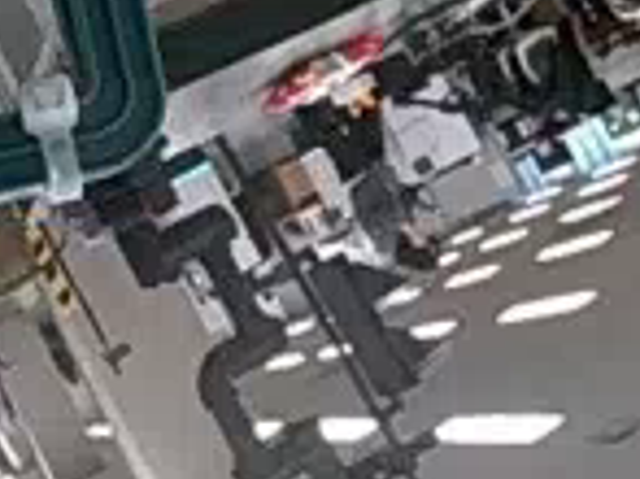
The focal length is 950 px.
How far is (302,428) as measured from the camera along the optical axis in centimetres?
184.7

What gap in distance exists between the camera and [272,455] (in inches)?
70.25

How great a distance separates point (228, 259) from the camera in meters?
1.824

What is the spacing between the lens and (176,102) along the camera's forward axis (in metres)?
1.551

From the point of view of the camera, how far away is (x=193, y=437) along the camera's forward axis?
18.503 feet
